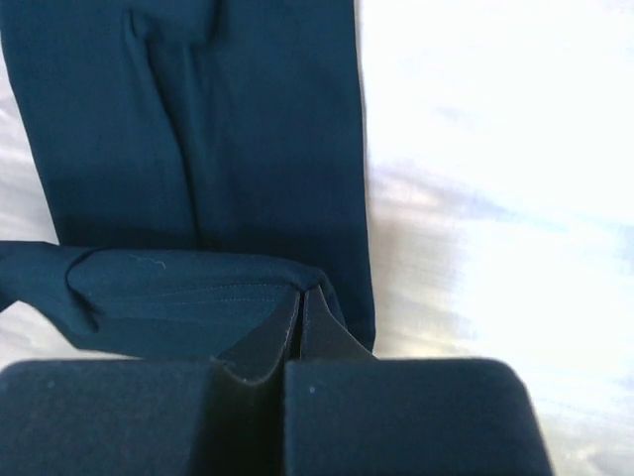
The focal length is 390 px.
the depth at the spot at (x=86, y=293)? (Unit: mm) 213 millimeters.
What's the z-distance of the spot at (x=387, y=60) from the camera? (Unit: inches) 8.6 inches.
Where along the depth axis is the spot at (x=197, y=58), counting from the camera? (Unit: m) 0.241 meters.
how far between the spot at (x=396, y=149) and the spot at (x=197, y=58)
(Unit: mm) 135 millimeters.
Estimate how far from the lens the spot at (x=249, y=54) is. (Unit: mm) 235 millimeters.
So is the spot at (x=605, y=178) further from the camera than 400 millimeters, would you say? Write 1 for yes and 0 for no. 0
